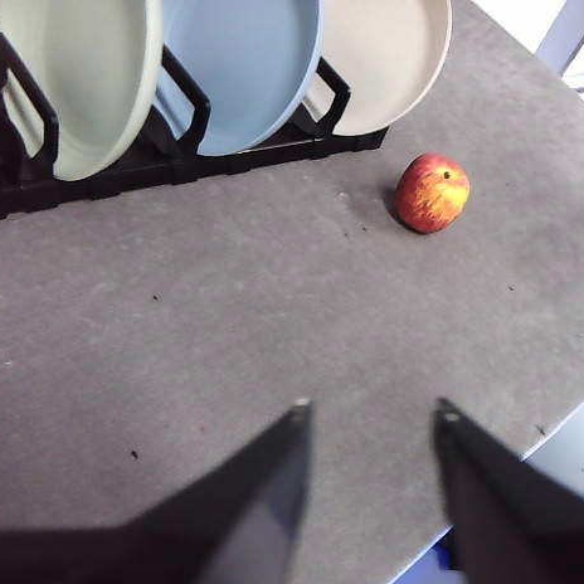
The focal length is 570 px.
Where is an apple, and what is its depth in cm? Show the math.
Pixel: (433, 188)
Edge pixels: (414, 229), (449, 159)
Apparent size = √((449 - 414)² + (229 - 159)²) = 78 px
Physical size ≈ 7.6 cm
Distance from the camera = focal length × physical size / apparent size = 570 × 7.6 / 78 = 55.5 cm
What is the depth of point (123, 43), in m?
0.39
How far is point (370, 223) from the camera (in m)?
0.56
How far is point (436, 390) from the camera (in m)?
0.46
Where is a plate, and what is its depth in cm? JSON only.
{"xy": [92, 53], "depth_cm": 41.7}
